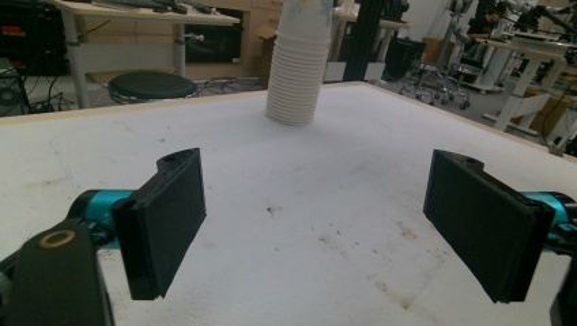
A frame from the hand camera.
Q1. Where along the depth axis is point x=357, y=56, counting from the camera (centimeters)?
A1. 143.0cm from the camera.

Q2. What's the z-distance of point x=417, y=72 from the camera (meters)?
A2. About 3.643m.

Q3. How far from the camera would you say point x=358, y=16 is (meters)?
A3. Point x=358, y=16 sits about 1.377m away.

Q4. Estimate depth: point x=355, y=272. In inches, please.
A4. It's roughly 8.0in from the lens.

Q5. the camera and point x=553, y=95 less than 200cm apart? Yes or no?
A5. No

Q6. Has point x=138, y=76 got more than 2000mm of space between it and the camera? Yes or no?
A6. No

